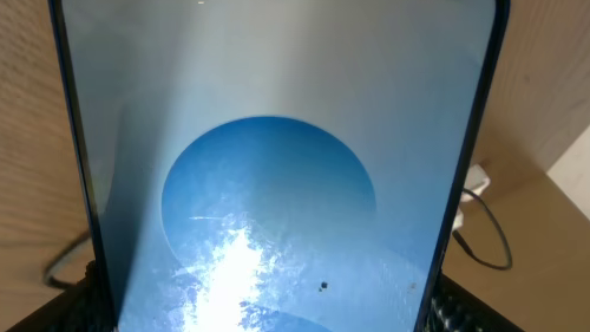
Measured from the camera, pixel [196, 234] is 8.1 centimetres away.
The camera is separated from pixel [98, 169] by 7.4 centimetres.
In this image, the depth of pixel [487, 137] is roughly 45.1 centimetres.
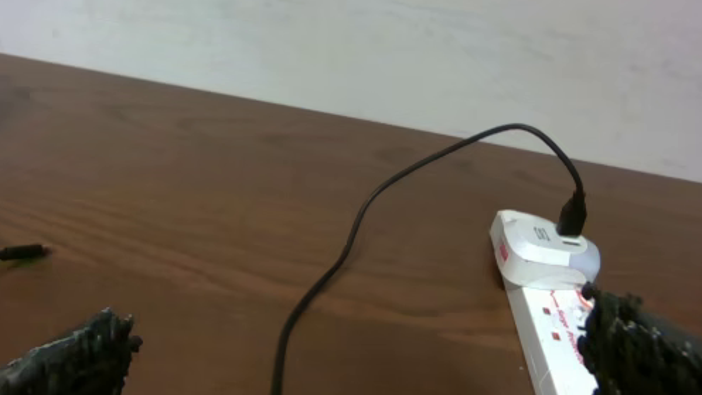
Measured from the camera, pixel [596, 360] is 9.3 centimetres away.
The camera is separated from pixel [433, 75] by 57.7 centimetres.
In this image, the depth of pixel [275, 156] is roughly 48.8 centimetres.
